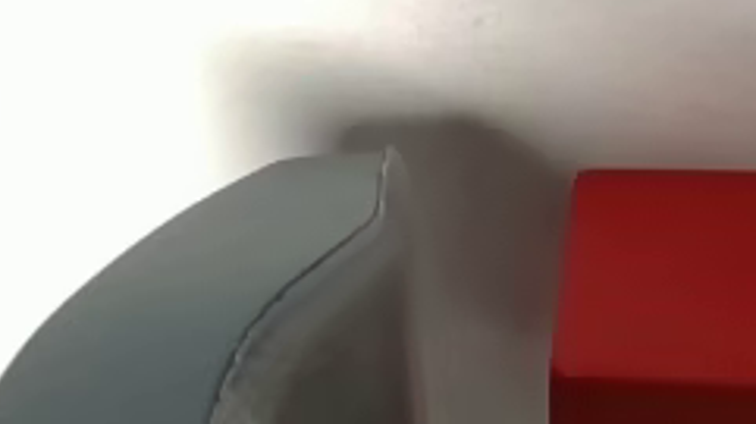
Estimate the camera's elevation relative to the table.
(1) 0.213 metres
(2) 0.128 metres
(2) 0.128 metres
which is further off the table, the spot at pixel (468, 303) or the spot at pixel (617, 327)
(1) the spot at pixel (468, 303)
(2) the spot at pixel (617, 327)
(2) the spot at pixel (617, 327)
